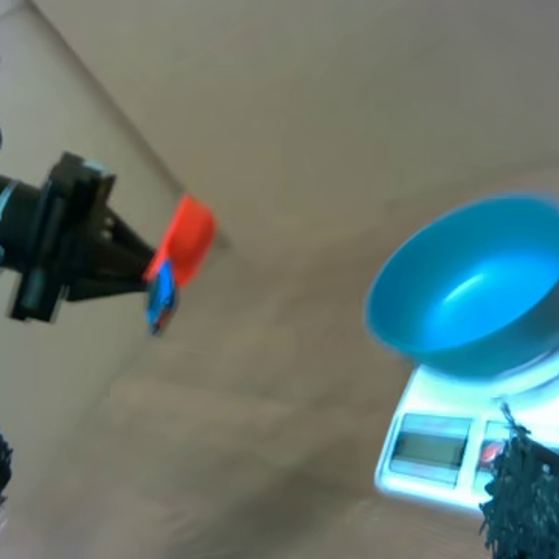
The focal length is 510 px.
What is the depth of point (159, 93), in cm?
88.5
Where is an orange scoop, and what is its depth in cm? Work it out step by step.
Location: (188, 238)
Edges: (164, 237), (205, 257)
Apparent size = sqrt((205 - 164)^2 + (257 - 237)^2) = 46 px
Real size: about 2.9 cm
Depth = focal length * real size / apparent size = 510 * 2.9 / 46 = 32.2 cm
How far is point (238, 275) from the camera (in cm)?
101.4
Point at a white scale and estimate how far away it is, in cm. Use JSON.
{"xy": [447, 435], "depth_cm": 38.4}
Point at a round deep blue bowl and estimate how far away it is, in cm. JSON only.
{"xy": [474, 292], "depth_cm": 45.0}
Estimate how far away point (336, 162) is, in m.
0.777
